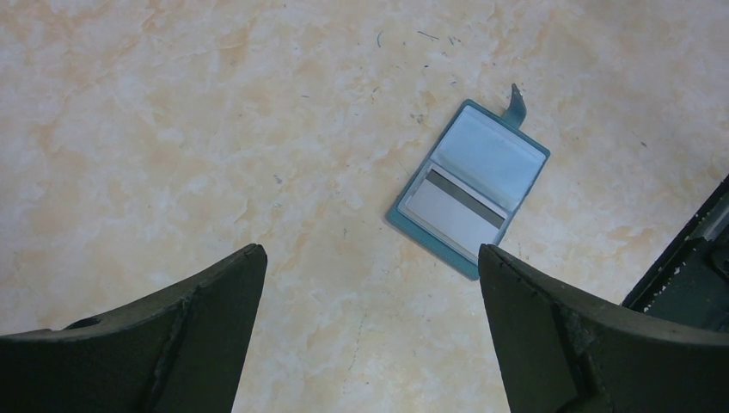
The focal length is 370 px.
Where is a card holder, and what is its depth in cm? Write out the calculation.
Position in the image: (459, 201)
Opposite edges: (436, 143), (521, 202)
Size in pixels = √((521 − 436)² + (202 − 143)²) = 103 px
Physical size ≈ 10.1 cm
Depth = focal length × physical size / size in pixels = 370 × 10.1 / 103 = 36.3 cm
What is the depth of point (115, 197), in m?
0.34
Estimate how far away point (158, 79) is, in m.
0.37
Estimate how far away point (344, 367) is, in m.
0.32
